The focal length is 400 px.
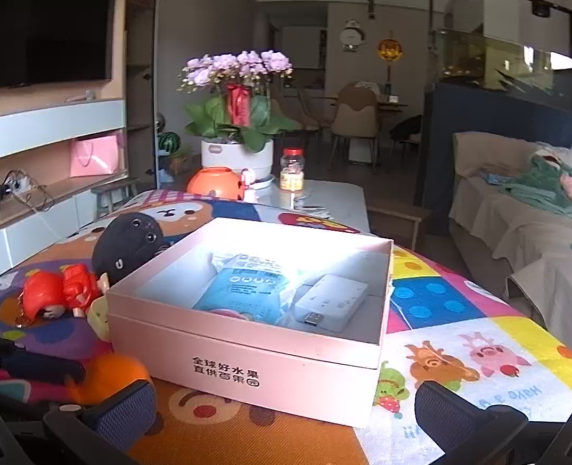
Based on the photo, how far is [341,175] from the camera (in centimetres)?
379.0

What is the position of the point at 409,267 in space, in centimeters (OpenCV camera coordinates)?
(15.5, 4.1, 48.1)

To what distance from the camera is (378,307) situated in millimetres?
355

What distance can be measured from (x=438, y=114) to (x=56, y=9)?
7.337ft

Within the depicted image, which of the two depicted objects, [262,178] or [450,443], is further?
[262,178]

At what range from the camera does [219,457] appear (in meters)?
0.210

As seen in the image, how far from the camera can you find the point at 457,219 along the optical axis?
1775mm

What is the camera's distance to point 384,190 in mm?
3197

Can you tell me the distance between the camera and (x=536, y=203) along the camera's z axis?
4.015ft

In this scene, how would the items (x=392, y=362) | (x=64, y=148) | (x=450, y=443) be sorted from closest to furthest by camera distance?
(x=450, y=443)
(x=392, y=362)
(x=64, y=148)

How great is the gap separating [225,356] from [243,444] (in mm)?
59

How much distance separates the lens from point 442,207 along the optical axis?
2134mm

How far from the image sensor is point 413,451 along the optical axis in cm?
21.6

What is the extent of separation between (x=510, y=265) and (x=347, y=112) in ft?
9.872

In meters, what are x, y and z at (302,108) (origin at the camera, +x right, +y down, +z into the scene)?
(0.210, -1.632, 5.025)

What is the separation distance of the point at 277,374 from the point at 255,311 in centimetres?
8.3

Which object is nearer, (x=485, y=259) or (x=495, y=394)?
(x=495, y=394)

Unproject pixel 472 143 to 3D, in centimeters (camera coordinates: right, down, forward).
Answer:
(93.6, -47.9, 182.9)

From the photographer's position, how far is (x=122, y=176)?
2.477 meters

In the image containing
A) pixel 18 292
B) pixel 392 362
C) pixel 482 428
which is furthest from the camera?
pixel 18 292

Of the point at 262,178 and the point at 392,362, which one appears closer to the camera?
the point at 392,362

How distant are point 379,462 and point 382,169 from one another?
4084 millimetres

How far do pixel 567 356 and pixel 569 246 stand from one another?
0.790 m
